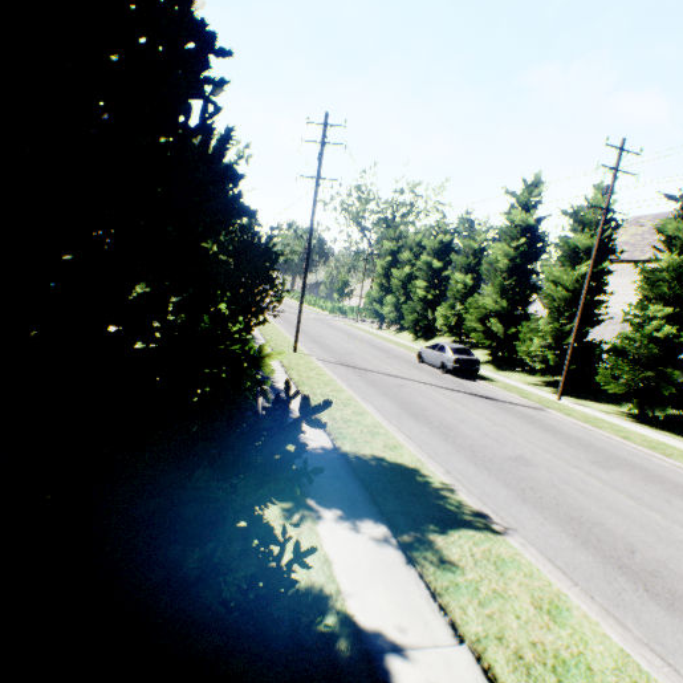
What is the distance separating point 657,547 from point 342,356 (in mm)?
18581

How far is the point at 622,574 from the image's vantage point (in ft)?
21.2

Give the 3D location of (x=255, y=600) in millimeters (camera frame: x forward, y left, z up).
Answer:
(3297, 696, -2094)

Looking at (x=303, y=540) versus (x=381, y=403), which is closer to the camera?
(x=303, y=540)

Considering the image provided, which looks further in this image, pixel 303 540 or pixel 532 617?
pixel 303 540

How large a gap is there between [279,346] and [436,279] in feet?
66.7

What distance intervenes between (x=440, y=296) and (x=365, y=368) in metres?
19.7

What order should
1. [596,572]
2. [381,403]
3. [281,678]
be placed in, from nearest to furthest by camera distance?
[281,678] → [596,572] → [381,403]

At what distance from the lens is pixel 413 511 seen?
23.8 ft

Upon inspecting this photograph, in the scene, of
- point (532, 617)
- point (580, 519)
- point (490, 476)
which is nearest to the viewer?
point (532, 617)

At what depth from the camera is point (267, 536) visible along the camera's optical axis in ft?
7.61

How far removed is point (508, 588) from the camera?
5.52 meters

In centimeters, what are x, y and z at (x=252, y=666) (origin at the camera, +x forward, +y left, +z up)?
(255, 56, -205)

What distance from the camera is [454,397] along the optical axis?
59.2 feet

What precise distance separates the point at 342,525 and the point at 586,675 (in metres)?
3.41

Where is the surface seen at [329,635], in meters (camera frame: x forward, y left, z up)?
(4.32, 0.13, -3.13)

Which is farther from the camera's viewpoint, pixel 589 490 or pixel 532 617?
pixel 589 490

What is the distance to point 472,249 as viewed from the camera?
3356 centimetres

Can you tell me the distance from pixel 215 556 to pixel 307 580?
3.45 meters

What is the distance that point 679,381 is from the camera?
57.3 feet

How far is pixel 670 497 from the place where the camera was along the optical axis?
1006 cm

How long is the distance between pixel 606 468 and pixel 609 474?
46cm

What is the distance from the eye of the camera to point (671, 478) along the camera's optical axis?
38.2 ft
